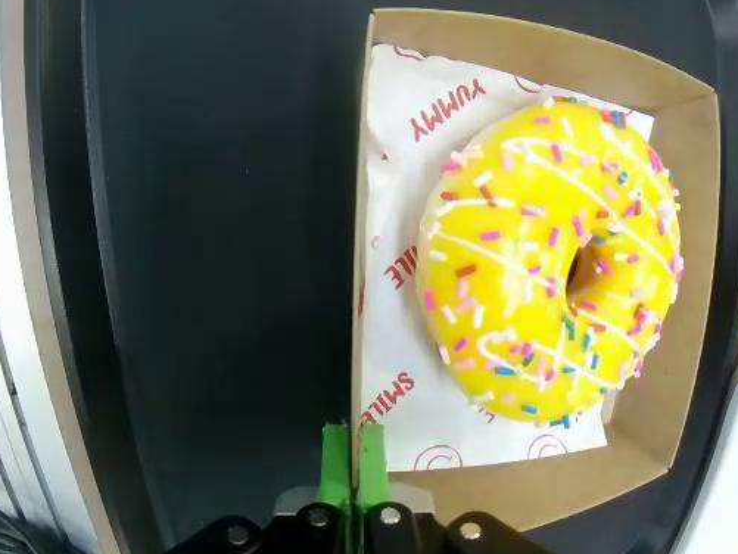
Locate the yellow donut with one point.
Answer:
(550, 261)

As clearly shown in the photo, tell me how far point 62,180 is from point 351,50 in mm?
90

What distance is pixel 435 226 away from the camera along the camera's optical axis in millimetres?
127

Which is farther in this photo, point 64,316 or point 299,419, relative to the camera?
point 299,419

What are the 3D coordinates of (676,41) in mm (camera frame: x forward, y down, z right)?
(169, -91, 121)

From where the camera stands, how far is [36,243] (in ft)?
0.444

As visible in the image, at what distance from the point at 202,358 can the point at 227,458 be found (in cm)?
3.8

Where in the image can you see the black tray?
(217,180)

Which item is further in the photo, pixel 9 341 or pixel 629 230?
pixel 9 341

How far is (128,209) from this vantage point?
14.2 centimetres

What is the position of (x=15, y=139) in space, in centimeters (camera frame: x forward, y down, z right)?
(12.8, -4.1, -10.2)

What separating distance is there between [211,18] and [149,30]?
18 millimetres

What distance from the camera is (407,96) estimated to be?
0.446 ft

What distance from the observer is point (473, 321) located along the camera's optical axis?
126 mm

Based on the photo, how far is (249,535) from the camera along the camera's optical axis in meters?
0.091

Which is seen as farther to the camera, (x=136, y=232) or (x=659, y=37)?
(x=659, y=37)

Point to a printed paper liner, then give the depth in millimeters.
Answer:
(399, 299), 147 millimeters

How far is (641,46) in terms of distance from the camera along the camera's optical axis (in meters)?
0.166

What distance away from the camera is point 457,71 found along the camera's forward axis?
0.139m

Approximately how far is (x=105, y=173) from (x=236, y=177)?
39mm
